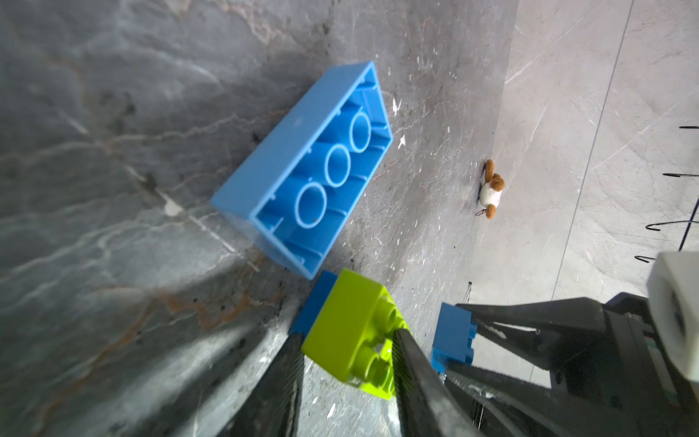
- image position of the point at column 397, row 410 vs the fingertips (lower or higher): lower
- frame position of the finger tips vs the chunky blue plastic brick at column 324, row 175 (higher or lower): lower
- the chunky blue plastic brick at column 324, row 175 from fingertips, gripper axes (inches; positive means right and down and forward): (-0.3, -2.5, 0.3)
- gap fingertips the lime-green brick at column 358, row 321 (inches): 0.5
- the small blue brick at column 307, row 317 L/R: left
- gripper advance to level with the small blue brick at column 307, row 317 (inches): 0.5
